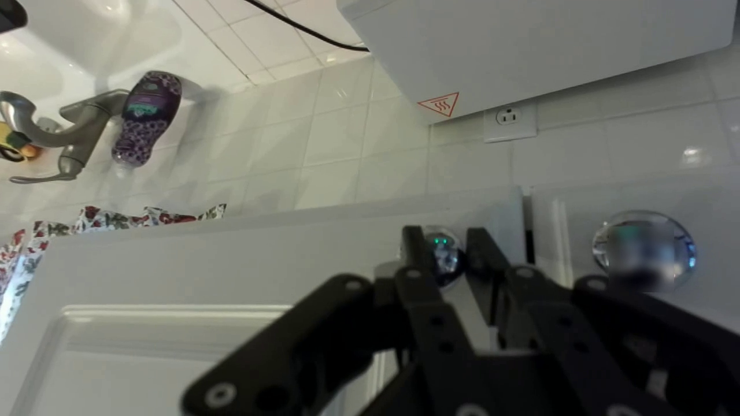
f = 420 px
The direct distance between the faucet at (86, 133) and point (395, 119) works out to seventy-six centimetres.
Of the faucet at (86, 133) and point (659, 133), the camera is closer to point (659, 133).
Checking the round shiny knob at (446, 260) against point (659, 99), the farther from the camera turns out to be point (659, 99).
The 3D distance between point (659, 99) and point (319, 24) comes to fifty-three centimetres.
Point (659, 133) lies at a distance from the round shiny knob at (446, 260) of about forty-six centimetres.
Point (83, 179) is more remote from the camera than point (319, 24) by thirty centimetres.
